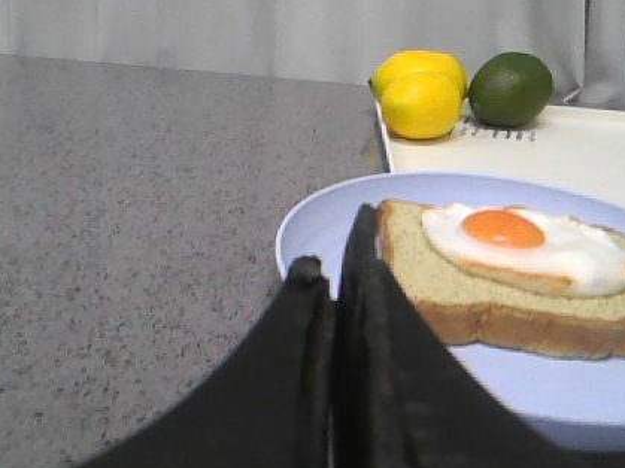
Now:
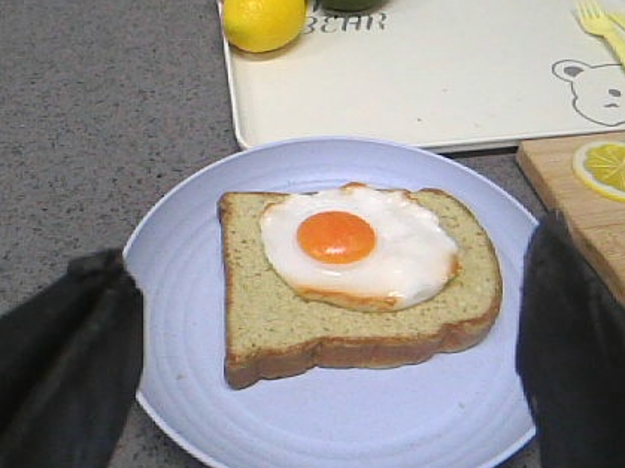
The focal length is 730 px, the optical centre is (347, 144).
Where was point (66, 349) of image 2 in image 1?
on the gripper
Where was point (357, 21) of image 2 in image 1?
[507, 134]
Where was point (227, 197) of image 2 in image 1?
[387, 202]
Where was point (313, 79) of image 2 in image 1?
[466, 162]
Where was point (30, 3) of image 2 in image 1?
[208, 93]
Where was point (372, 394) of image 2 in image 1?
[542, 376]
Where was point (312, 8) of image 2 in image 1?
[463, 121]
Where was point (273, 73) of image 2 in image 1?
[426, 154]
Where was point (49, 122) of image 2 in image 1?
[218, 158]
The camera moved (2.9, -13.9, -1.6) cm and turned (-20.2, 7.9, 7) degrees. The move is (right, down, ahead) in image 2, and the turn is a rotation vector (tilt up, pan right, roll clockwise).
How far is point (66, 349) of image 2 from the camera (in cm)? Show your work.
Same point in image 1: it moves with the camera, so can't triangulate
Depth ≈ 8.5 cm
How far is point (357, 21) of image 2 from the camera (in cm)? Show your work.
Same point in image 1: (507, 134)
Lens distortion: small
With the camera's turn undone = (507, 134) rotated by (20.2, -7.9, -7) degrees = (392, -148)
Shift in y = -148 - 21 = -169 px
Pixels from centre = -148 - 144 = -292 px
Depth = (focal length × move down - pixels from centre × move ahead) / shift = (730 × (-13.9) - (-292) × (-1.6)) / (-169) = (-10147 - 467.2) / (-169) = -10614.2 / (-169) = 62.8 cm
